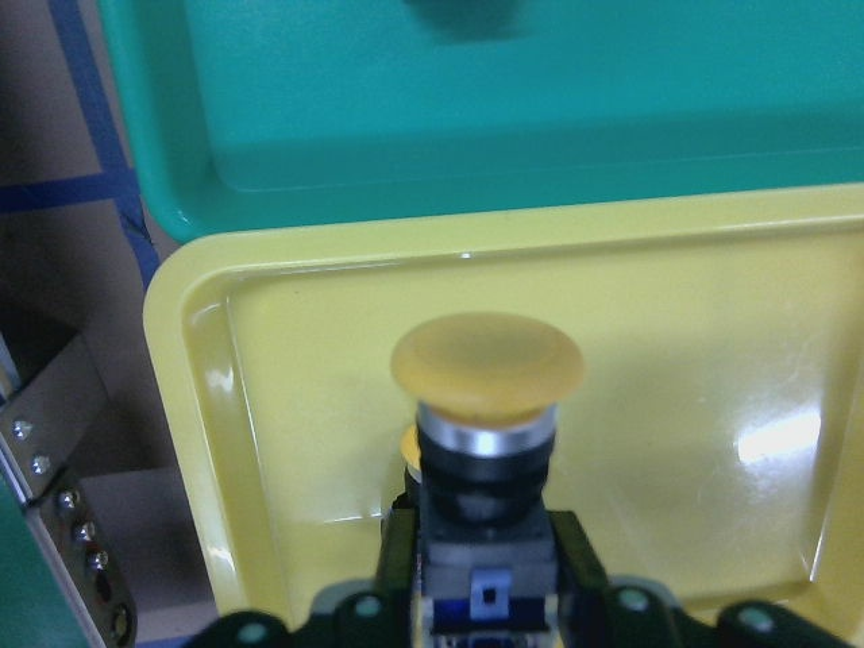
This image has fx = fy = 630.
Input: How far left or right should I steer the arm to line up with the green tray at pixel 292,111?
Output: left: 65 millimeters
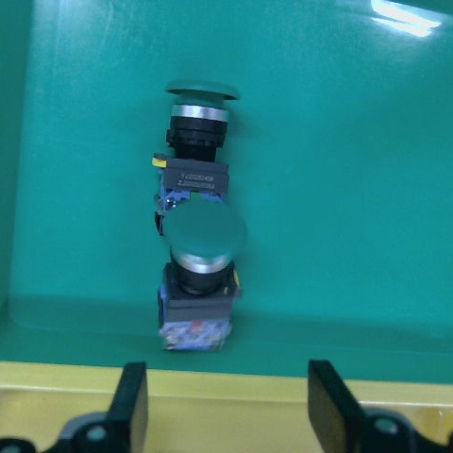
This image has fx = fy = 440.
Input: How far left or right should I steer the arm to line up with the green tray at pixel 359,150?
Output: right: 85 millimeters
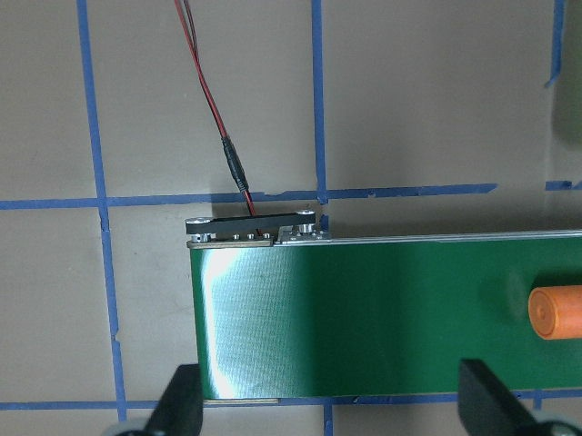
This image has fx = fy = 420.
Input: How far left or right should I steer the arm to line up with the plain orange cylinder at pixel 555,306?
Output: right: 212 millimeters
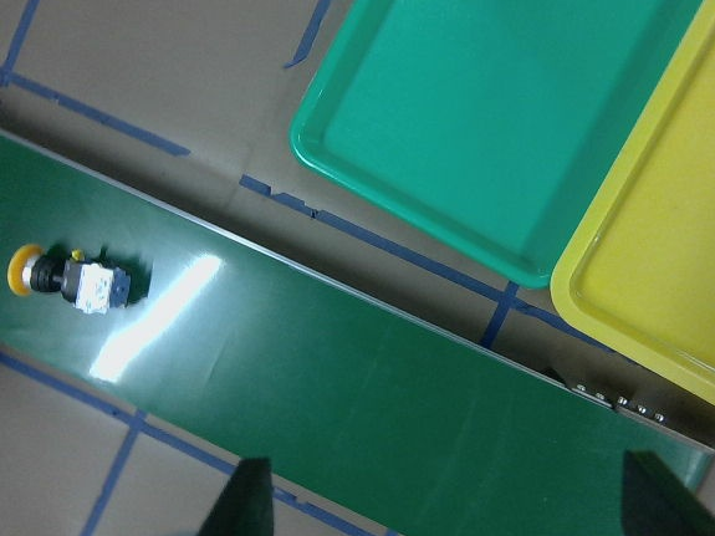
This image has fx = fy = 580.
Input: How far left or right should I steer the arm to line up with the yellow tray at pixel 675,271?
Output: right: 211 millimeters
